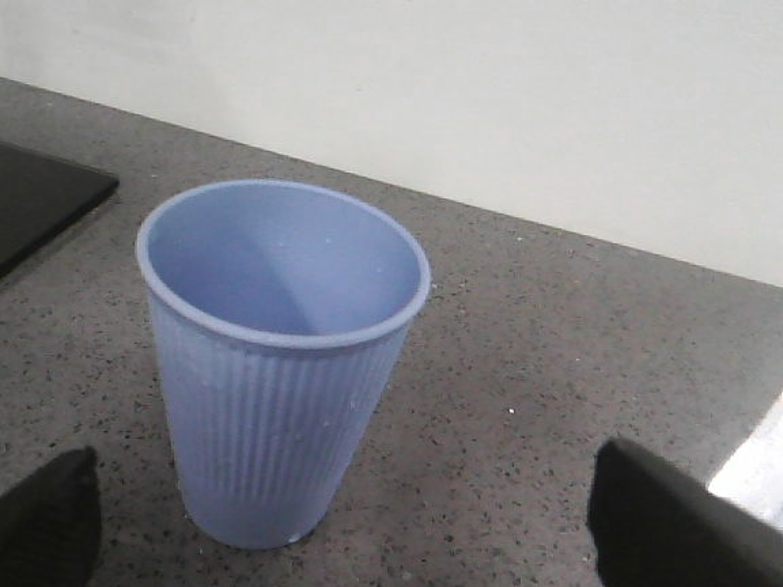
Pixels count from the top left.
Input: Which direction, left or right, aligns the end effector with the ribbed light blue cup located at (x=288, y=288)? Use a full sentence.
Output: Compared with the jaws, the ribbed light blue cup located at (x=288, y=288) is off to the left.
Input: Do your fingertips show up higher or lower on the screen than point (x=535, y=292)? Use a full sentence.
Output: In the 2D image, the fingertips appear lower than point (x=535, y=292).
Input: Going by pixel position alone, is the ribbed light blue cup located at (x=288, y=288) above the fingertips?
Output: Yes.
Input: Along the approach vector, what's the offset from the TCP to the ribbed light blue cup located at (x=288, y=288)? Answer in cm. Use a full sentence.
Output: The fingertips would draw even with the ribbed light blue cup located at (x=288, y=288) after a forward move of 12.7 cm.
